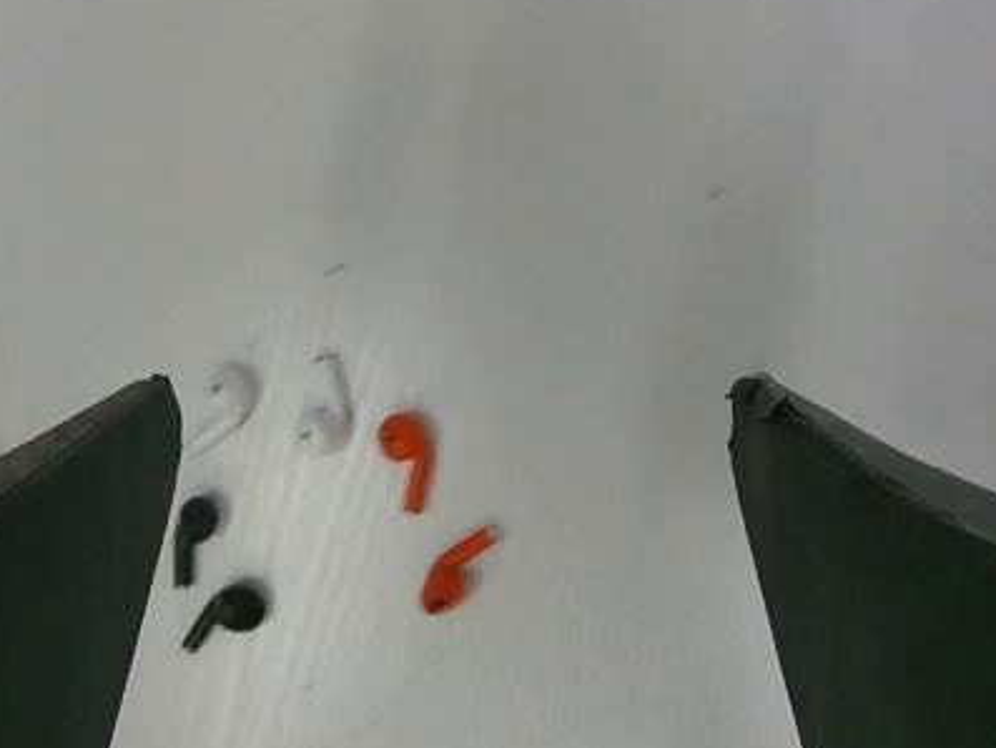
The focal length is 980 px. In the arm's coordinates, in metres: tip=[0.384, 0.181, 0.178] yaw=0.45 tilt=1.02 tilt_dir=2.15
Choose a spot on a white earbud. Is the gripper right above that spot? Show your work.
White earbud: at (327, 420)
Where the gripper would land: (560, 398)
Error right in the image ≈ -0.075 m
Error up in the image ≈ -0.007 m
Image right, in the arm's axes = (cos(yaw), sin(yaw)) = (cos(0.45), sin(0.45)) = (0.900, 0.435)
Image up, in the arm's axes = (-sin(yaw), cos(yaw)) = (-0.435, 0.900)
Move = error right * image right + error up * image up = -0.075 * (0.900, 0.435) + (-0.007) * (-0.435, 0.900) = (-0.064, -0.039) m
Goal = tip + move = (0.384, 0.181) + (-0.064, -0.039) = (0.320, 0.142) m
Length of the move = sqrt((-0.064)^2 + (-0.039)^2) = 0.075 m
Lined up (within 0.02 m)? 0.075 >= 0.02, so no
